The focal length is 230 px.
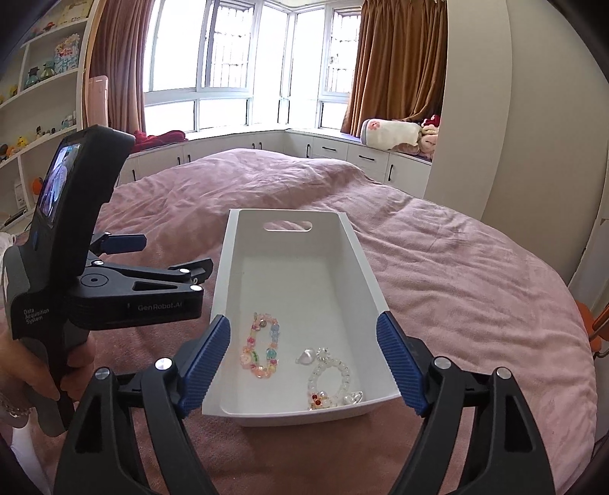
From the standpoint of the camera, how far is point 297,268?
0.41 m

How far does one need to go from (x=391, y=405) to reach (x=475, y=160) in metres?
1.30

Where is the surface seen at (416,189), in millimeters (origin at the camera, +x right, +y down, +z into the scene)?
(814, -463, 1526)

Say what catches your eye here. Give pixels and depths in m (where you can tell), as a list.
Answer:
- window carry folded bedding (392, 133)
- large bed (438, 267): 0.453 m
- bay window (236, 65)

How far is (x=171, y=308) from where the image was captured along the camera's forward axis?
0.12 m

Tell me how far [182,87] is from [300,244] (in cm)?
227.3

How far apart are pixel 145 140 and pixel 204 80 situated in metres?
1.06

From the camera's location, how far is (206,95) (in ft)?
5.91

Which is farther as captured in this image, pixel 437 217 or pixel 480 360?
pixel 437 217

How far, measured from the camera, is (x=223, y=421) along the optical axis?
20.2cm

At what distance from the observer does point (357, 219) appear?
58.1 centimetres

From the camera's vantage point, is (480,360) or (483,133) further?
(483,133)

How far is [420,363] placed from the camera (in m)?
0.08

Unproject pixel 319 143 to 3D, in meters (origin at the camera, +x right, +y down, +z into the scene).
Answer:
(0.130, -0.975, 1.923)

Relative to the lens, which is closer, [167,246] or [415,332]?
[415,332]

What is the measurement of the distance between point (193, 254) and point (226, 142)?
5.215 ft

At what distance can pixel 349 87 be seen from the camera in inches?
83.64

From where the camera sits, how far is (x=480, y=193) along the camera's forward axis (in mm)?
1003
